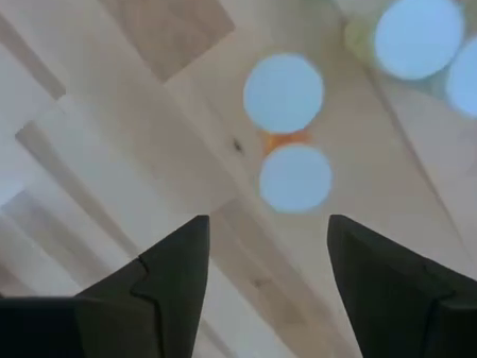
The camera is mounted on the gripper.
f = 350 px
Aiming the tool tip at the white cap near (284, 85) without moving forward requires 0.4 centimetres right and 4.2 centimetres up.
